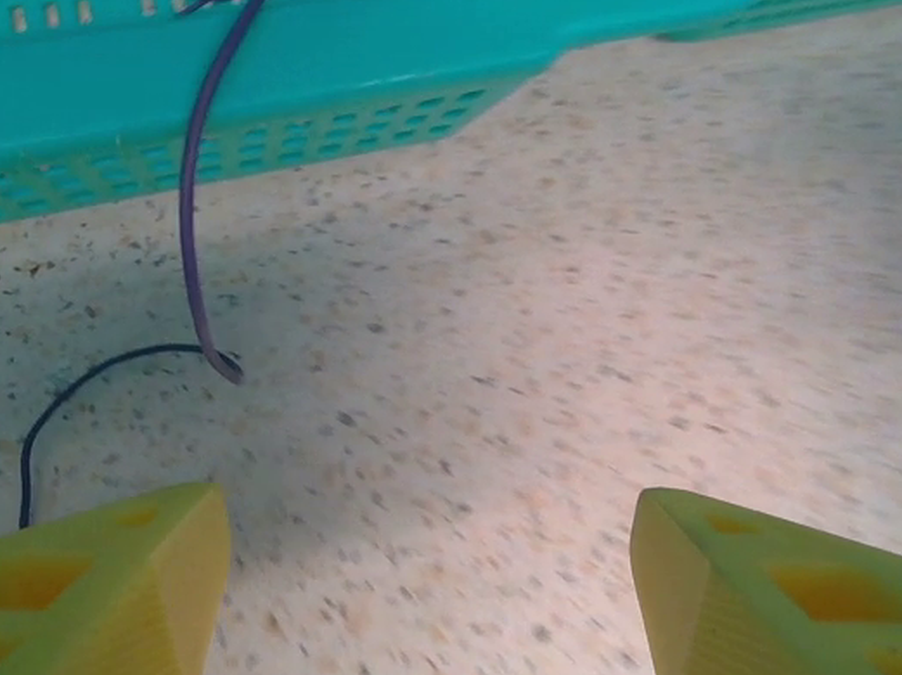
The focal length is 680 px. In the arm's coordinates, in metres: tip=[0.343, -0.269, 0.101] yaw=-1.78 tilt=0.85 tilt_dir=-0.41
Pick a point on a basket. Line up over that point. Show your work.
Basket: pixel (80, 37)
Spot straight below the gripper: (357, 523)
Gap right in the image ~ -0.050 m
Gap up in the image ~ 0.058 m
Image right, in the arm's axes = (cos(yaw), sin(yaw)) = (cos(-1.78), sin(-1.78)) = (-0.208, -0.978)
Image up, in the arm's axes = (-sin(yaw), cos(yaw)) = (0.978, -0.208)
Move = gap right * image right + gap up * image up = -0.050 * (-0.208, -0.978) + 0.058 * (0.978, -0.208) = (0.067, 0.037) m
Goal = tip + move = (0.343, -0.269) + (0.067, 0.037) = (0.410, -0.232) m
Length of the move = sqrt(0.067**2 + 0.037**2) = 0.077 m
Lined up already (within 0.02 m)? 0.077 >= 0.02, so no
